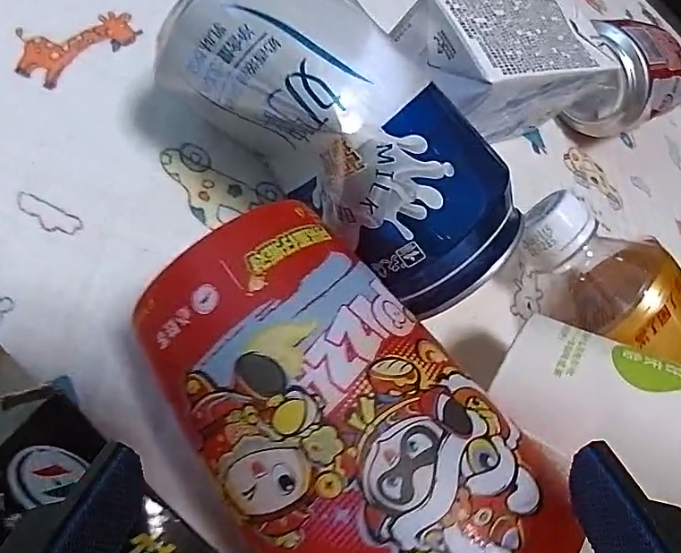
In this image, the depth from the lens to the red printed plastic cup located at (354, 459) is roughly 0.100 meters.
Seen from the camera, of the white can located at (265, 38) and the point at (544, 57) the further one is the point at (544, 57).
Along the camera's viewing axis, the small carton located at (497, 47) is 0.170 meters out.
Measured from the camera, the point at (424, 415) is 0.105 meters away.
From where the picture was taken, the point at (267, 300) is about 0.111 meters away.
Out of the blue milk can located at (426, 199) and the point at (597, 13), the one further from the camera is the point at (597, 13).
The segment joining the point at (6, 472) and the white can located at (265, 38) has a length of 0.119 meters.
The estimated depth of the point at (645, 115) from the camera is 0.264 meters.
